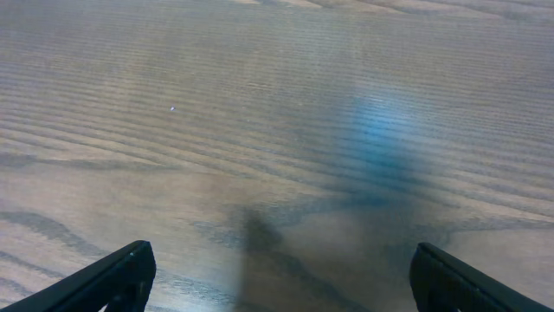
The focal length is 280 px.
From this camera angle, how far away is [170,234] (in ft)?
0.598

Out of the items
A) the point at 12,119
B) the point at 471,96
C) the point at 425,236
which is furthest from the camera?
the point at 12,119

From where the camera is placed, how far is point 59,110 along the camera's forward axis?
234 mm

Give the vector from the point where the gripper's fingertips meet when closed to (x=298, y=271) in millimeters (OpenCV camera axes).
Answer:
(12, 35, 72)

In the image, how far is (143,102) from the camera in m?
0.231

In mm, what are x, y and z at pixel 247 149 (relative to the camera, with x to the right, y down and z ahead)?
(-23, -5, 205)

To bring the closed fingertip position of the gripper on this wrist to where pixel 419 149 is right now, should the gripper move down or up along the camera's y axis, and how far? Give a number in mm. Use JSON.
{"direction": "up", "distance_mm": 39}

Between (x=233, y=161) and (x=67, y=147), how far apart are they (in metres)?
0.134

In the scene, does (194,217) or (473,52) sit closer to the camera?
(194,217)

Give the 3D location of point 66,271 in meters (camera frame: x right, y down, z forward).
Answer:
(-0.135, 0.073, 0.177)

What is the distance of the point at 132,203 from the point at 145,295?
0.118m

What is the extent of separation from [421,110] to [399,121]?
20mm

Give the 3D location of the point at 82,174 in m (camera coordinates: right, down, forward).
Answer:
(-0.145, 0.013, 0.206)

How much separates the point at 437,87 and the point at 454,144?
0.049 m

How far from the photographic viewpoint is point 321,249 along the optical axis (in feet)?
0.562

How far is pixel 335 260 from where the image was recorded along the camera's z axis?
0.551ft

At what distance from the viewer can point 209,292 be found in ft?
0.543

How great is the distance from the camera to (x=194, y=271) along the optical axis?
171mm

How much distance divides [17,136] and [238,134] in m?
0.182

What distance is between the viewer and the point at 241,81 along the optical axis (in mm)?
233

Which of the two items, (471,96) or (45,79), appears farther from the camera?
(45,79)

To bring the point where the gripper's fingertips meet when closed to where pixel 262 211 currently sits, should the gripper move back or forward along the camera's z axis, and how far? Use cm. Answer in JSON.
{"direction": "forward", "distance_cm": 8.9}

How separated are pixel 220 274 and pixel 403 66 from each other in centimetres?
20.7

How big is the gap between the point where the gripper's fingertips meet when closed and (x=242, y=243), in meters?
0.086

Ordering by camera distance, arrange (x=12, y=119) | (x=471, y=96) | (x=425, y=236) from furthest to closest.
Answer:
1. (x=12, y=119)
2. (x=471, y=96)
3. (x=425, y=236)

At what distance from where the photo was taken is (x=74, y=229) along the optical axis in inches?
7.41
